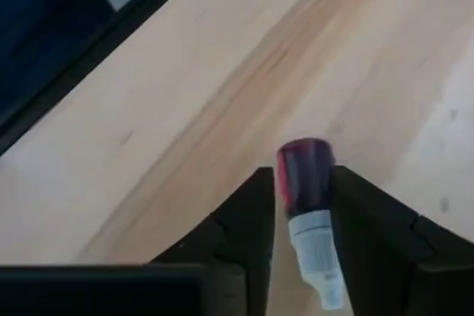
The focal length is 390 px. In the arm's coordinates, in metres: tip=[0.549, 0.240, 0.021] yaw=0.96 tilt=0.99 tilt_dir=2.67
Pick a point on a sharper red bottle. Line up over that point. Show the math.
Sharper red bottle: at (307, 196)
Where the gripper would land: (310, 195)
Gap right in the image ≈ -0.001 m
Gap up in the image ≈ 0.000 m
Image right, in the arm's axes = (cos(yaw), sin(yaw)) = (cos(0.96), sin(0.96)) = (0.574, 0.819)
Image up, in the arm's axes = (-sin(yaw), cos(yaw)) = (-0.819, 0.574)
Move = gap right × image right + gap up × image up = -0.001 × (0.574, 0.819) + 0.000 × (-0.819, 0.574) = (-0.001, -0.001) m
New position = tip + move = (0.549, 0.240) + (-0.001, -0.001) = (0.548, 0.239) m
Length of the move = √((-0.001)² + (-0.001)²) = 0.001 m
Lined up before moving (within 0.02 m)? 0.001 < 0.02, so yes
